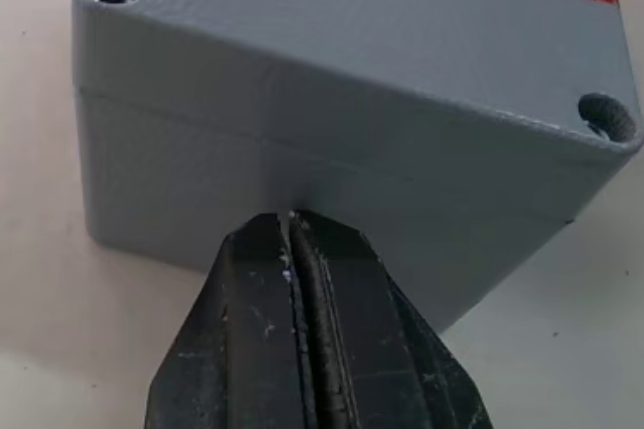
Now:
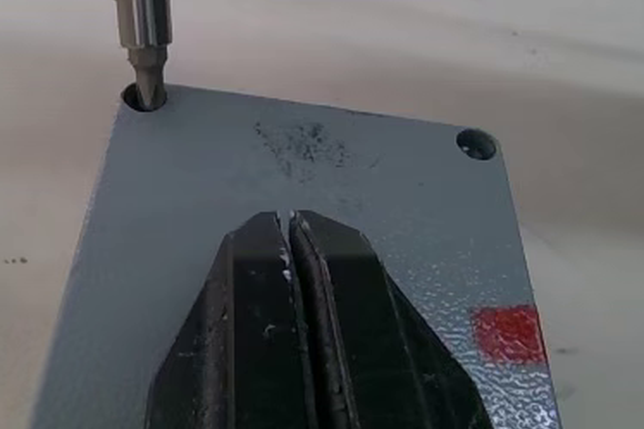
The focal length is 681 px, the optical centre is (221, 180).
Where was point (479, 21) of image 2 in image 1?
out of view
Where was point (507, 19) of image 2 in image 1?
out of view
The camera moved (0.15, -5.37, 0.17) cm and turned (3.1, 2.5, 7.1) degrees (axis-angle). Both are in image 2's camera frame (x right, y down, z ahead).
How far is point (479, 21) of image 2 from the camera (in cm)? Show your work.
Match in image 1: out of view, so can't triangulate
Depth ≈ 24.6 cm
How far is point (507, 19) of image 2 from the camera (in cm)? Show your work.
Match in image 1: out of view, so can't triangulate
Depth ≈ 24.9 cm
